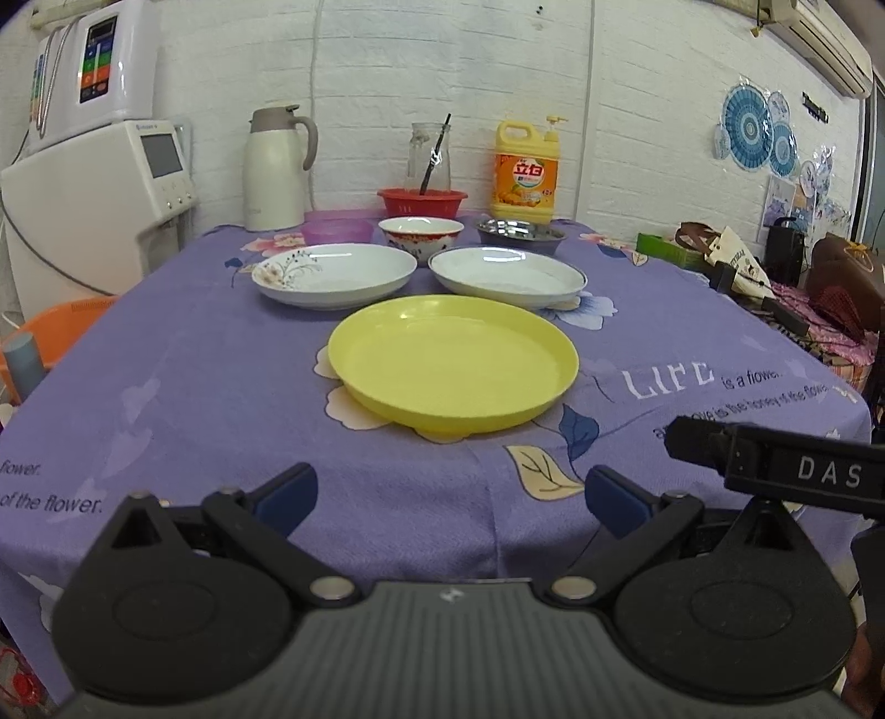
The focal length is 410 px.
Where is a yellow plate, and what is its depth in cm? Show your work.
Position in the image: (431, 363)
Edge pixels: (328, 354), (576, 375)
Span in pixels = √((576 − 328)² + (375 − 354)²) = 249 px
Real span ≈ 17.2 cm
Distance from the camera = focal length × real span ÷ span in pixels = 410 × 17.2 ÷ 249 = 28.3 cm
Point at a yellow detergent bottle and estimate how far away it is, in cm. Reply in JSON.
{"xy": [526, 156], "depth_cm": 79.9}
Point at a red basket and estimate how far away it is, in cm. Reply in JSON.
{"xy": [401, 203], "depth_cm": 73.9}
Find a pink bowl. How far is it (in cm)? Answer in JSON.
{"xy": [311, 233], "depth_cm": 67.6}
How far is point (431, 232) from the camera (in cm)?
56.2
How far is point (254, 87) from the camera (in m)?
0.671
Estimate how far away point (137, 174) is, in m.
0.508
